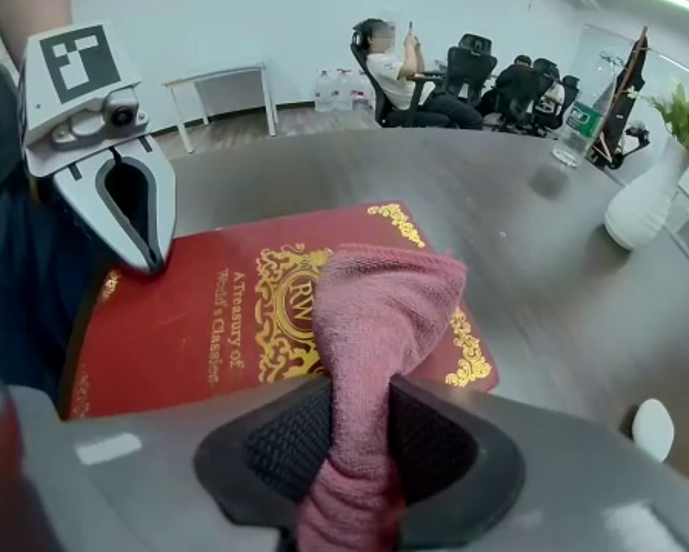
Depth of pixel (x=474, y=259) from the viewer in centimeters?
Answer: Approximately 22.8 cm
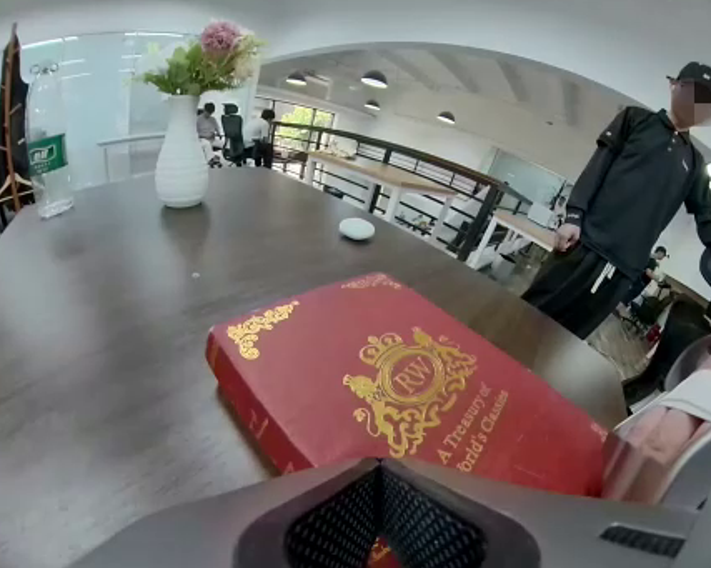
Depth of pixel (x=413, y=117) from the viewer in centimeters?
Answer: Approximately 471.8 cm
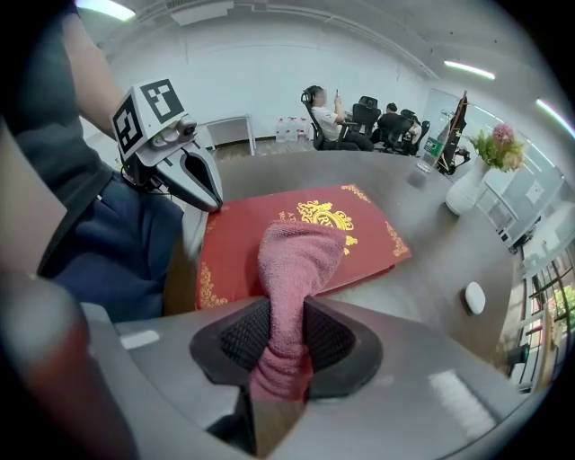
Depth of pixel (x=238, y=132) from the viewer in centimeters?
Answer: Approximately 240.1 cm
